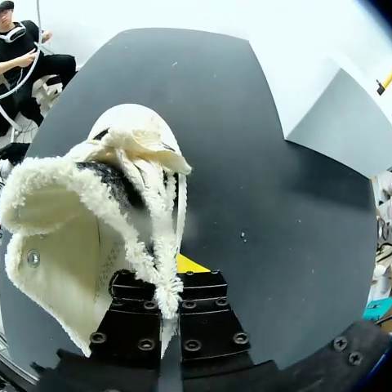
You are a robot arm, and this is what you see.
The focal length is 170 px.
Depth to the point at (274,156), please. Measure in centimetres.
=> 20.4
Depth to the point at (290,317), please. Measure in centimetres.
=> 14.8
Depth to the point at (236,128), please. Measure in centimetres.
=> 20.8
